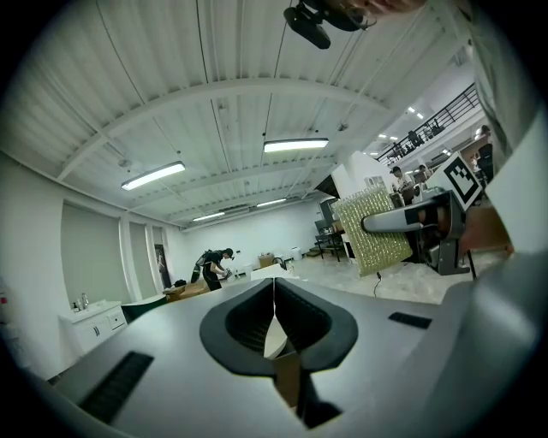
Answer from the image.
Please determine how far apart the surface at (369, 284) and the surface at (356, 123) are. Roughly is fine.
~309 centimetres.
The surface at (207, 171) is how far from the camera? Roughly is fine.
~246 centimetres.
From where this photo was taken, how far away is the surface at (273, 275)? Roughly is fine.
~238 centimetres.
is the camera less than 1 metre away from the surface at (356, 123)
No.
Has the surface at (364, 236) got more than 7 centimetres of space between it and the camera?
Yes.
